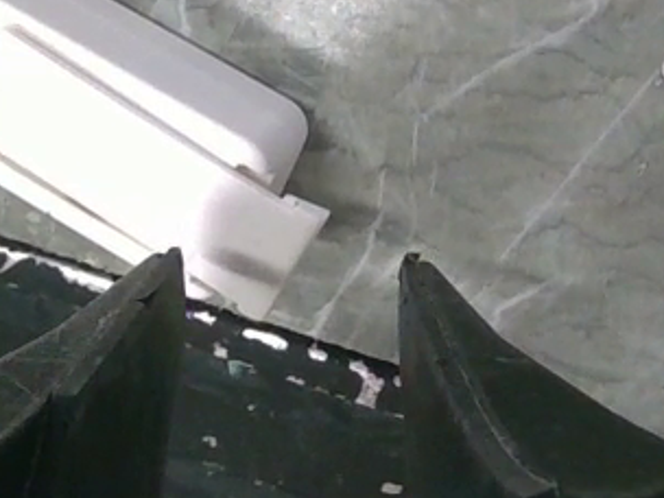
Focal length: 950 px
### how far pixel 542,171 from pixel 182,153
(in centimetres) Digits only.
5.9

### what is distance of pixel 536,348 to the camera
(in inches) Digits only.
6.8

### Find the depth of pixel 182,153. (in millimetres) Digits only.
151

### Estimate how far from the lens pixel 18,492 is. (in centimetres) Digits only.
7.2

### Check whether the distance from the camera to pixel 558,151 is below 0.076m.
no

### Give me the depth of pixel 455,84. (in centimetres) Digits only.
15.3

